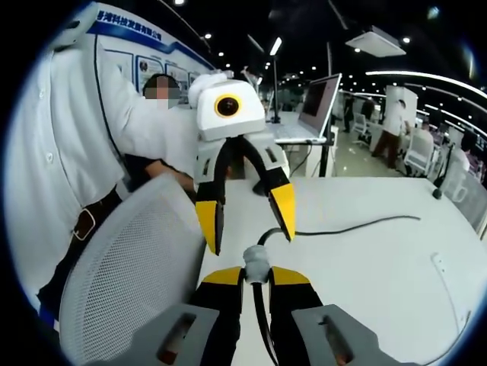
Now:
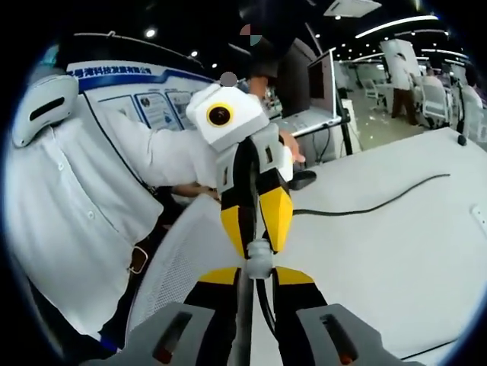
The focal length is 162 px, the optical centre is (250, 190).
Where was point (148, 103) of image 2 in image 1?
[145, 68]
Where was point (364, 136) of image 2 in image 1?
[337, 165]
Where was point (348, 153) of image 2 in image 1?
[320, 175]
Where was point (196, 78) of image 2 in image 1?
[199, 61]
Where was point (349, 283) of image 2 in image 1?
hidden
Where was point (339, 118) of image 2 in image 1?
[324, 139]
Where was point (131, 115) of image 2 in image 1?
[125, 73]
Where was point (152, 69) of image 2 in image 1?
[163, 36]
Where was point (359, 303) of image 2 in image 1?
hidden
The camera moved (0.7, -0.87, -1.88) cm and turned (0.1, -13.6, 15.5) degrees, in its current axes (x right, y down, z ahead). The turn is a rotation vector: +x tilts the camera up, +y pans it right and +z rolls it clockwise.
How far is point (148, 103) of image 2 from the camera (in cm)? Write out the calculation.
In image 1: (145, 68)
Lens distortion: too large to triangulate
Depth ≈ 158.1 cm
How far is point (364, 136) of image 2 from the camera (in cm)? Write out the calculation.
In image 1: (337, 165)
Lens distortion: too large to triangulate
Depth ≈ 208.4 cm
